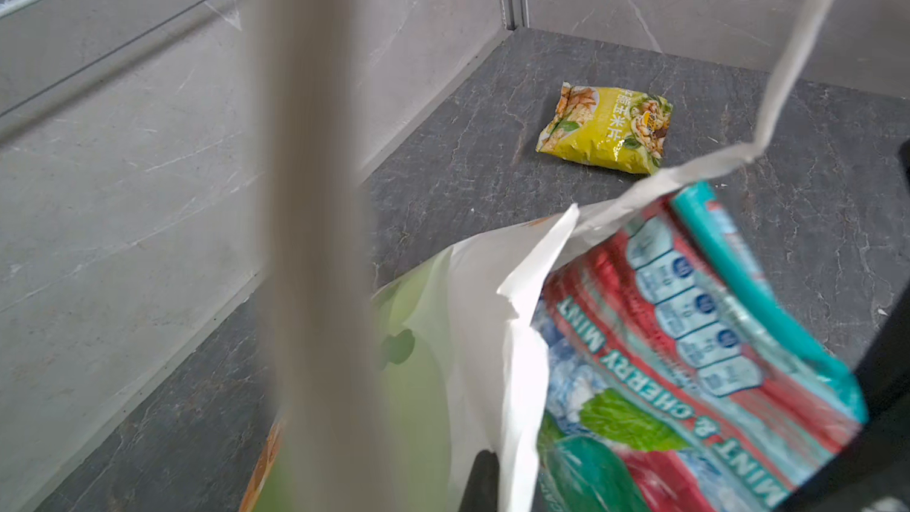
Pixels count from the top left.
I'd like to know the width of the yellow packet.
130 millimetres

What distance separates the yellow packet from the camera?
467 millimetres

